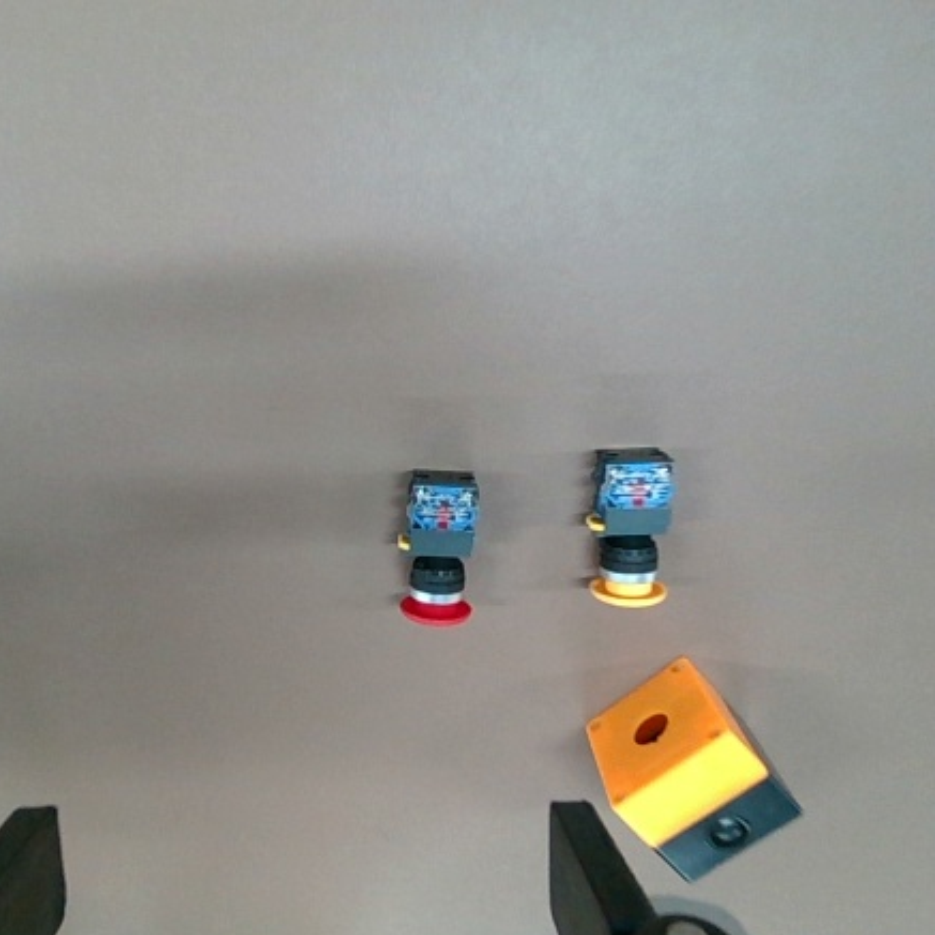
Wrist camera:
<question>Operator question: is the yellow-capped button at (632, 533) to the gripper's left in this view?</question>
<answer>no</answer>
<question>How far to go forward till I'm level with the yellow-capped button at (632, 533)? Give it in inches.</question>
<answer>9.9 inches</answer>
<question>The distance from the gripper fingertips to the cube at (677, 754) is what? Give it in inches.</question>
<answer>11.9 inches</answer>
